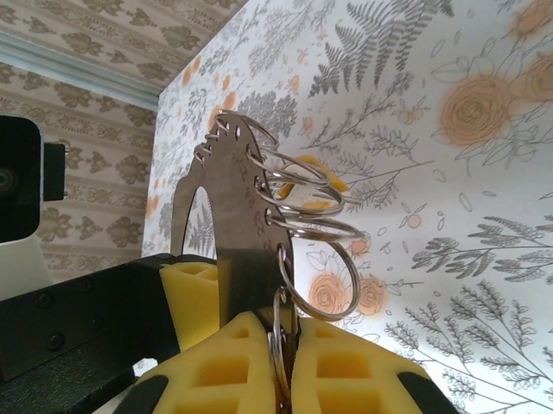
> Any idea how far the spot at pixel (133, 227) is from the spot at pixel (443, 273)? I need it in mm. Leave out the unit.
688
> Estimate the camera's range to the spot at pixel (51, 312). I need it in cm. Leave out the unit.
11.9
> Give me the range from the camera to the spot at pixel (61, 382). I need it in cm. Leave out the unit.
11.8
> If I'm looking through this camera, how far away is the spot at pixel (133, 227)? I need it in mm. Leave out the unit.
748
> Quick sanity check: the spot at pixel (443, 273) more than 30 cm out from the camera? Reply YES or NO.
NO
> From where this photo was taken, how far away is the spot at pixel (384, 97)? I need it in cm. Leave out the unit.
26.2
